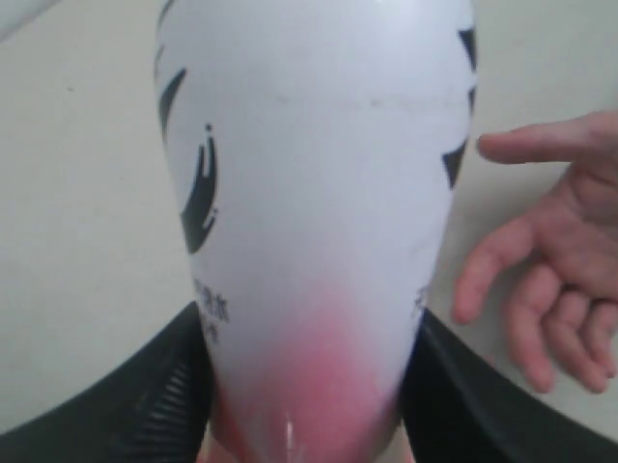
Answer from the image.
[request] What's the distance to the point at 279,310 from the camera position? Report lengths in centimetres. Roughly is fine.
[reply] Close to 7 centimetres.
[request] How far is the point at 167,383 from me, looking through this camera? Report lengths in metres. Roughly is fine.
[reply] It's 0.08 metres away.
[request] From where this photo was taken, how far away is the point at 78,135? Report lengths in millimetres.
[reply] About 334 millimetres from the camera.
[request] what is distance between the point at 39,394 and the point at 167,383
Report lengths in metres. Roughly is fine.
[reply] Roughly 0.28 metres.
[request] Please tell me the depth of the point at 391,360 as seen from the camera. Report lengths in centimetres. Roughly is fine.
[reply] The camera is 9 centimetres from the point at 391,360.
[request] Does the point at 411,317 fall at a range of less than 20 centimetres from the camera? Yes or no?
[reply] yes
